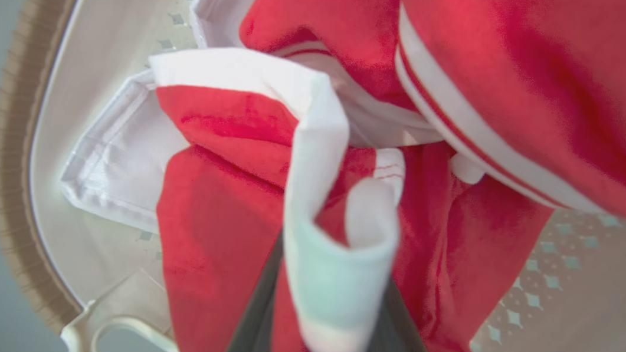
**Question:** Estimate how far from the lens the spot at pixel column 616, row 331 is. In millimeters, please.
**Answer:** 108 mm

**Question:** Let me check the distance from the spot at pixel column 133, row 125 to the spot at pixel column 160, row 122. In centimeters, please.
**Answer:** 1.2 cm

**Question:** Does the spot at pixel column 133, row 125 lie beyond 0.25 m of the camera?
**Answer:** no

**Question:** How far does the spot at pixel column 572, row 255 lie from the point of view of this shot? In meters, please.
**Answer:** 0.135 m

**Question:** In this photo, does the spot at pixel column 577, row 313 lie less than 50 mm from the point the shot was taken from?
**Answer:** no

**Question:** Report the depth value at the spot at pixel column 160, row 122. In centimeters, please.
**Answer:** 13.5 cm

